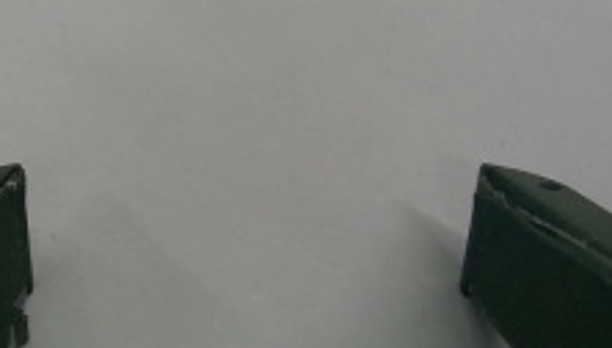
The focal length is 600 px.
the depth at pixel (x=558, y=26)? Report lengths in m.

0.164 metres

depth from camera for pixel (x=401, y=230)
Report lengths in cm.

12.9 centimetres

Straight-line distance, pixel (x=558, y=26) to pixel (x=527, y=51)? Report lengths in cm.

1.3 centimetres

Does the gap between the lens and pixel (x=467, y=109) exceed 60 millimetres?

yes

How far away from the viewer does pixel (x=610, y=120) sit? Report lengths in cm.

15.4 centimetres

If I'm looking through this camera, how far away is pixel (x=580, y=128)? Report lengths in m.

0.151 metres

